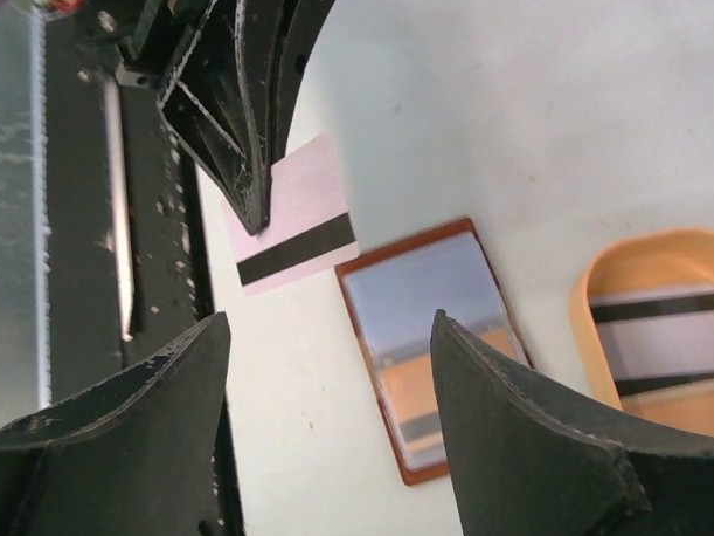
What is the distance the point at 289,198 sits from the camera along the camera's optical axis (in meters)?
0.229

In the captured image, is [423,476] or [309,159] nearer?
[309,159]

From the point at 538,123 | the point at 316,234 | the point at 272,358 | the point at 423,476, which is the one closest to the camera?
the point at 316,234

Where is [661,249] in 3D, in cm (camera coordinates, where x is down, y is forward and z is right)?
(-1.1, 32.7, 19.3)

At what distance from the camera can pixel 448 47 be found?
16.22 inches

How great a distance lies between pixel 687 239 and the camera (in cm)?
31.5

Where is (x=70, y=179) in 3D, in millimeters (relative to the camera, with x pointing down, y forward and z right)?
(-74, 410, -241)

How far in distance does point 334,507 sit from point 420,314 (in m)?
0.137

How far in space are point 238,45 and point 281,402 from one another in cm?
23.1

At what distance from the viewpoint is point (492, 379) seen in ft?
0.315

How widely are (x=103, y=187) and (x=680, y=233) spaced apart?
0.416 m

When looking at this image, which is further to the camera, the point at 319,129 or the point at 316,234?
the point at 319,129

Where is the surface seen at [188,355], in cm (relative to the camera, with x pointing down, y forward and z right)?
(1.9, 10.6, -3.6)

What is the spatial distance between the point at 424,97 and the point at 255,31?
0.715 feet

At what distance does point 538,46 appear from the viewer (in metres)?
0.403

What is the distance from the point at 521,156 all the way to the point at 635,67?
4.47 inches

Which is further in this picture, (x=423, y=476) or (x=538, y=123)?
(x=538, y=123)

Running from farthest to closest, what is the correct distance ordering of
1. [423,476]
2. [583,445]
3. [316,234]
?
1. [423,476]
2. [316,234]
3. [583,445]

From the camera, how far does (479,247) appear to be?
1.160ft

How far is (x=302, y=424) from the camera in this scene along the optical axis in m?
0.341

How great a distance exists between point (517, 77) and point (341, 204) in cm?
26.0

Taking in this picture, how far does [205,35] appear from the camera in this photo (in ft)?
0.711

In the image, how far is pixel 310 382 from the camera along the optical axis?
0.348 metres
